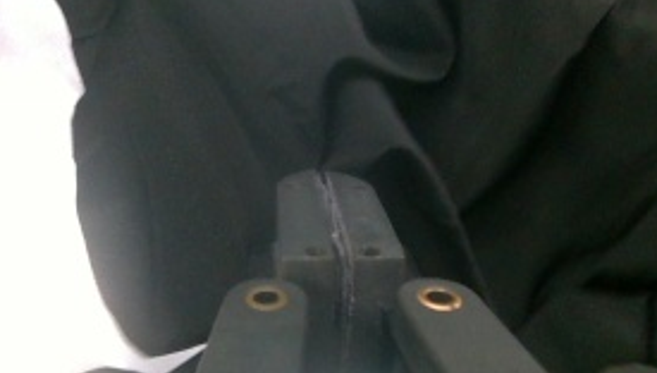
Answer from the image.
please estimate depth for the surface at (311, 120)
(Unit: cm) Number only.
14.2
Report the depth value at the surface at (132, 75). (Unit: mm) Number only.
156
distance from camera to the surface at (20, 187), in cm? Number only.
19.0
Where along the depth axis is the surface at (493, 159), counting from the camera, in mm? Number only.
144
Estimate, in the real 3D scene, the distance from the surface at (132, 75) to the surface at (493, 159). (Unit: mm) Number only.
109
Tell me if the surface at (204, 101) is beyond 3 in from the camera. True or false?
true
